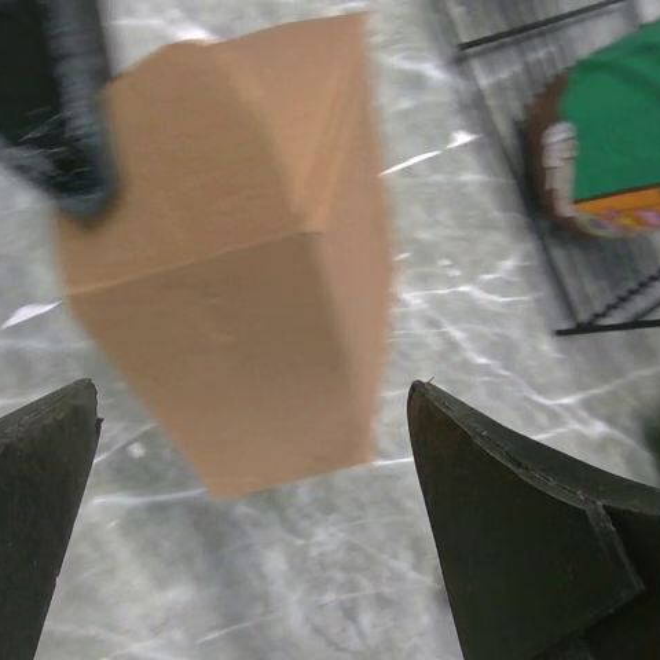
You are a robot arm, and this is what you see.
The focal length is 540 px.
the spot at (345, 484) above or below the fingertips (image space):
below
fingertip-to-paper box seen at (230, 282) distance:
0.038 m
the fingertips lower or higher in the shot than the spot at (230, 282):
lower
